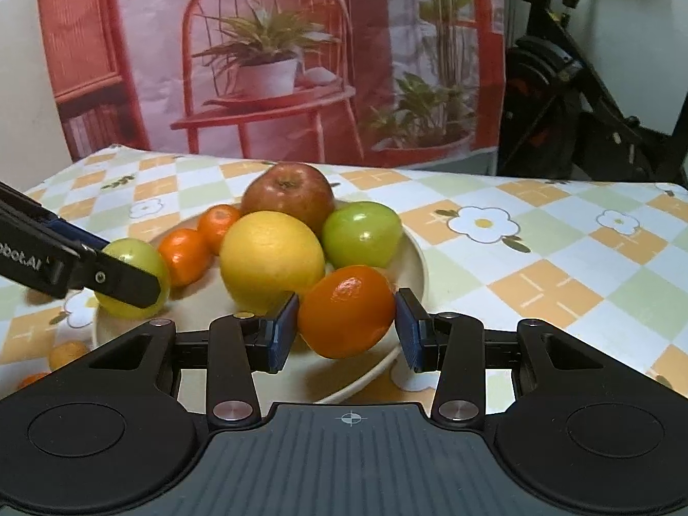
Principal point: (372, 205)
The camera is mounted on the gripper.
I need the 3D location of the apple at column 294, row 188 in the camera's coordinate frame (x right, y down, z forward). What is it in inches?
(-1.3, -0.5, 9.2)
